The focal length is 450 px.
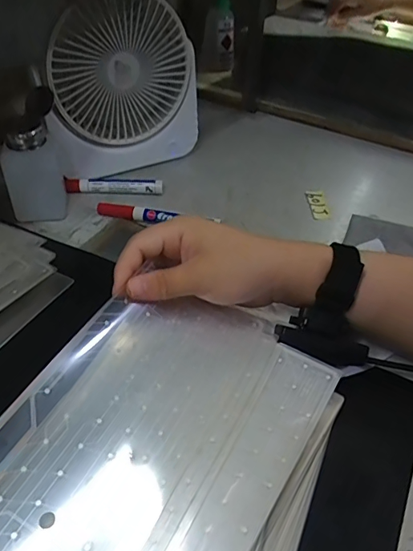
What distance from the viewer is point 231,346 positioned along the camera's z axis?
0.348 metres

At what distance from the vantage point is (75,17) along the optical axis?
44.9 cm

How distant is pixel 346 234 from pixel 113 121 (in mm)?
306

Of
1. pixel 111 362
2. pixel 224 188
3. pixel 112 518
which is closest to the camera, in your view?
pixel 112 518

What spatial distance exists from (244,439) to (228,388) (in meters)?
0.039

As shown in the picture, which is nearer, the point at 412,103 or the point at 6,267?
the point at 6,267

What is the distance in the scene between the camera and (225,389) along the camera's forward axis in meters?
0.321

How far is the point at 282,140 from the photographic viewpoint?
700 mm

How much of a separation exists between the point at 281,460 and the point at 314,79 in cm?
68.1

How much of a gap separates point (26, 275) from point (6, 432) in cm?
16.7

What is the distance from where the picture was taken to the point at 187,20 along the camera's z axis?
93.3 centimetres

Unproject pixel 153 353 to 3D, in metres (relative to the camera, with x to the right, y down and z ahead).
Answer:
(-0.039, 0.057, 0.330)

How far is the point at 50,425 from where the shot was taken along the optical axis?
278mm

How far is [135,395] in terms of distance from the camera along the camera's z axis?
1.010 ft

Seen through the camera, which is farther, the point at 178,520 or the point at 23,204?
the point at 23,204

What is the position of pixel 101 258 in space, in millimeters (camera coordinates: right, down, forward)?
(-108, -18, 466)

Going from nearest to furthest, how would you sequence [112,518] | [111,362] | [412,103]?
[112,518] → [111,362] → [412,103]

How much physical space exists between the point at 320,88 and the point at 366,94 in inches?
3.86

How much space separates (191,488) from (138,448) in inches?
1.63

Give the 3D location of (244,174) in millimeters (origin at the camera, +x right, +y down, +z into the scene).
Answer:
(49, -131, 587)

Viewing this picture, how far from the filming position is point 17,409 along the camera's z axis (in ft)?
0.900

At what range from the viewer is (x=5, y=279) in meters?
0.389

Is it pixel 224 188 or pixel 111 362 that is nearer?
pixel 111 362
